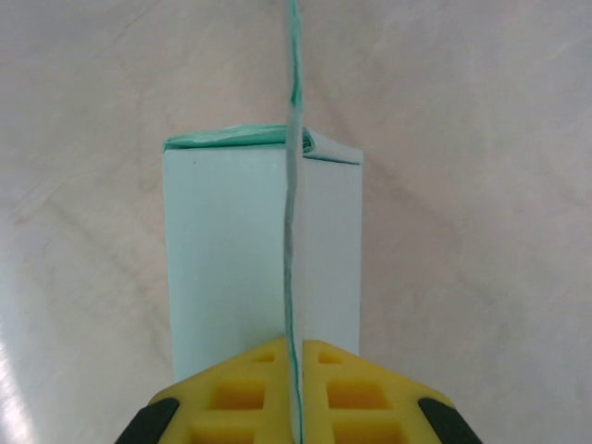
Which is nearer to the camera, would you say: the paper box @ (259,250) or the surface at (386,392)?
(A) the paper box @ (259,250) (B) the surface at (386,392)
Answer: B
